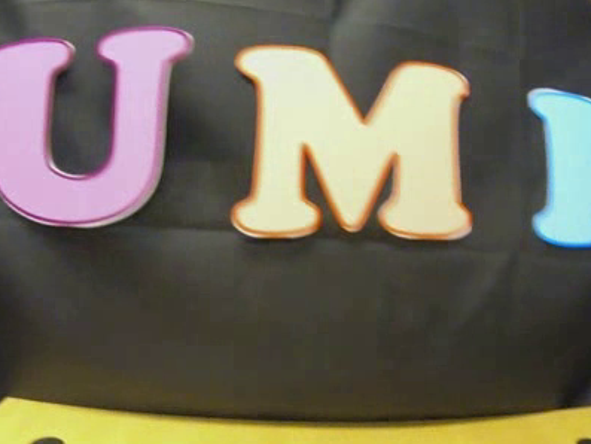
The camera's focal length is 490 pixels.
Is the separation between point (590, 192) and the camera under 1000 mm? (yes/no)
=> Yes.
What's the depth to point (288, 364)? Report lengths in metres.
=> 0.646 m.
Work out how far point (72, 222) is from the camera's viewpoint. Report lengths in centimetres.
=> 59.5 cm.
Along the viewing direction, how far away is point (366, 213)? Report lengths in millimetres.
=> 632 mm.
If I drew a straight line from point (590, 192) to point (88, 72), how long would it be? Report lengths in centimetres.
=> 77.4 cm.
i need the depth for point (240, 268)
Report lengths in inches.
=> 24.6 in.
